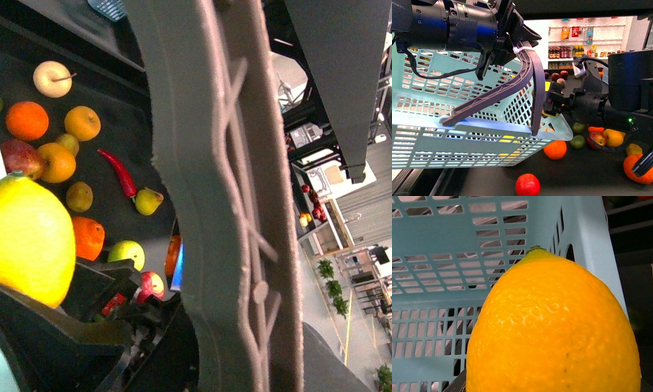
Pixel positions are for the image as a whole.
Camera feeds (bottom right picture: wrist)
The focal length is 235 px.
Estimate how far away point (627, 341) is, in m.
0.070
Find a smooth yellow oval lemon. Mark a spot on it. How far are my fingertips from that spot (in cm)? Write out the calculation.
Where the fingertips would meet: pixel (543, 373), depth ≈ 10.0 cm
Smooth yellow oval lemon: pixel (551, 359), depth ≈ 6.2 cm
Ahead = object depth − fingertip depth = 6.2 − 10.0 = -3.8 cm
Right of the fingertips ≈ -0.1 cm
Down from the fingertips ≈ -1.2 cm
Total distance = √(ahead² + right² + down²) = √((-3.8)² + (-0.1)² + (-1.2)²) = 4.0 cm
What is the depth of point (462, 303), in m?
0.330
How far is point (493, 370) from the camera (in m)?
0.065
